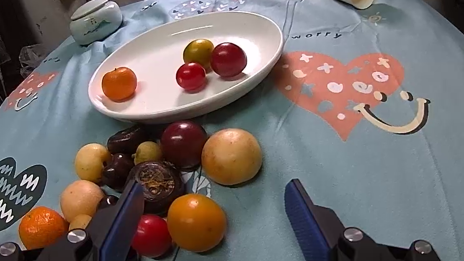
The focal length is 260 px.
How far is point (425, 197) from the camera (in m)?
0.135
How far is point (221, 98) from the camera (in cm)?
22.3
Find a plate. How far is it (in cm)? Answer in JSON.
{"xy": [152, 55], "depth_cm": 38.9}
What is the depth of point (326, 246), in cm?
7.1
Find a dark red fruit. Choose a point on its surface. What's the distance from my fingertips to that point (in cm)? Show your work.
Where the fingertips would meet: pixel (217, 189), depth ≈ 12.9 cm
Dark red fruit: pixel (229, 59), depth ≈ 27.0 cm
Forward = object depth - fingertip depth = 27.0 - 12.9 = 14.1 cm
Right of the fingertips ≈ 1.4 cm
Down from the fingertips ≈ -9.9 cm
Straight-line distance = sqrt(forward^2 + right^2 + down^2) = sqrt(14.1^2 + 1.4^2 + (-9.9)^2) = 17.3 cm
